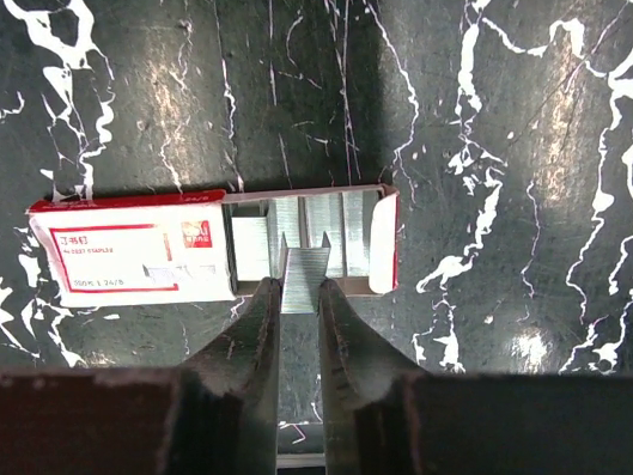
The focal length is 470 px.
more distant: the point at (239,369) or the point at (232,229)	The point at (232,229)
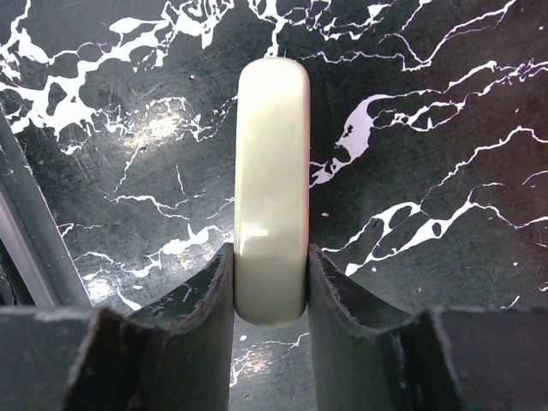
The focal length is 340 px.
more distant: the point at (181,132) or the point at (305,140)	The point at (181,132)
